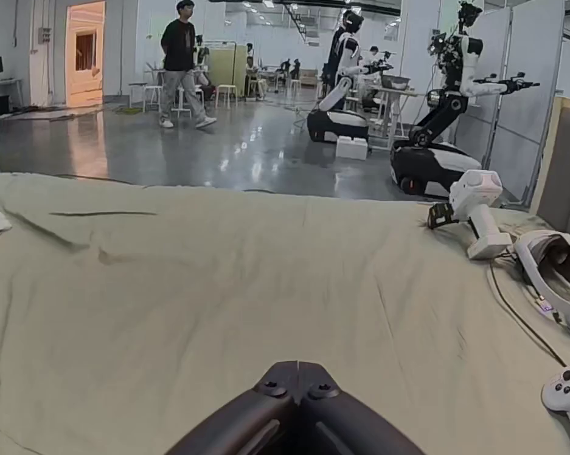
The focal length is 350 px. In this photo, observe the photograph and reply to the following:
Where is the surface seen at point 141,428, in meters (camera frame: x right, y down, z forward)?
(-0.146, 0.203, 0.293)

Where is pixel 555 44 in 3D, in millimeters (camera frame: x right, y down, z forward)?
(1927, -1305, 1719)

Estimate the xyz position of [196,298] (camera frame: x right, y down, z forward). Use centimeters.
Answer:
(-13.1, 10.5, 49.5)

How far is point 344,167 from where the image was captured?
3.019 metres

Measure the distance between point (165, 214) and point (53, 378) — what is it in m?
0.476

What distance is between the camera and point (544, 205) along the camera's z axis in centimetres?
85.3

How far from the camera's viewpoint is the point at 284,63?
6157 mm

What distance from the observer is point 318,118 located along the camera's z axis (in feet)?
12.443

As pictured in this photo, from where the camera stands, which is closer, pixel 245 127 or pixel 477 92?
pixel 477 92

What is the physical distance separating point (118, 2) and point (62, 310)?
7.391m

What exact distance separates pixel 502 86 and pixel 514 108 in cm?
70.7

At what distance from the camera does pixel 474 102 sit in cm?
330.4

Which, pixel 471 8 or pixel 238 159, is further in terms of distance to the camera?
pixel 238 159

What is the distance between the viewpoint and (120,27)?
5.615 m

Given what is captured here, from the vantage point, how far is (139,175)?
2.528 m

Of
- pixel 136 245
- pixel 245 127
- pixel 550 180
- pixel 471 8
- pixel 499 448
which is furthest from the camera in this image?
pixel 245 127

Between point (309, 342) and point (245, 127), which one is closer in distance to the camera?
point (309, 342)

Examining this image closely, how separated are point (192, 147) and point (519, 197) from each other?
10.086 feet

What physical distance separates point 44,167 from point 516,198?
4167 millimetres

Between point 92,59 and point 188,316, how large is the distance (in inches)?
306.87

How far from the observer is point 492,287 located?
55.6 cm

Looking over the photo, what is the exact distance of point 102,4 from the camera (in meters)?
5.440

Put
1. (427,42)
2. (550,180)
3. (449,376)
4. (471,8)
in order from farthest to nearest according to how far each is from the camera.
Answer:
(427,42) → (471,8) → (550,180) → (449,376)
